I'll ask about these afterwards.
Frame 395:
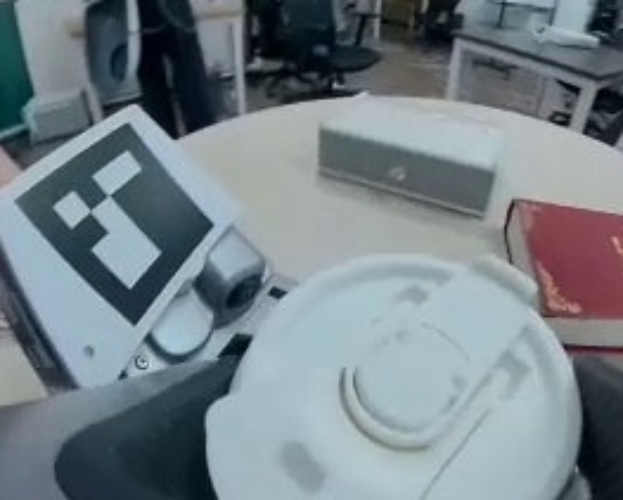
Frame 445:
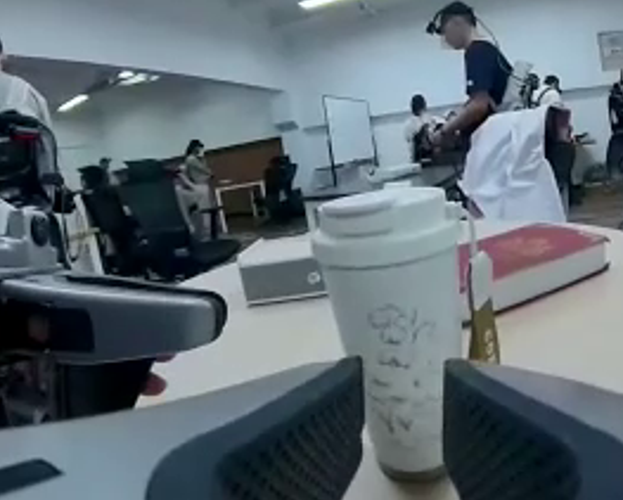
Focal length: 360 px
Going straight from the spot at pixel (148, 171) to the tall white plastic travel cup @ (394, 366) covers 113.7 inches.
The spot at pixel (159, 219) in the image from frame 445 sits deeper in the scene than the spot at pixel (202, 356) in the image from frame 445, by 85.9 inches.
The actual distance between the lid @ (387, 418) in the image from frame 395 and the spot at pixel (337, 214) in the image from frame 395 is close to 14.9 inches.
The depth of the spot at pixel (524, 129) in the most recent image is 39.9 inches.
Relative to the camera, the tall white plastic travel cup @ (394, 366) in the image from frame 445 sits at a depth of 7.9 inches.
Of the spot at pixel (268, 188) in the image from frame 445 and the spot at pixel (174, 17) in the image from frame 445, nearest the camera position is the spot at pixel (174, 17) in the image from frame 445.
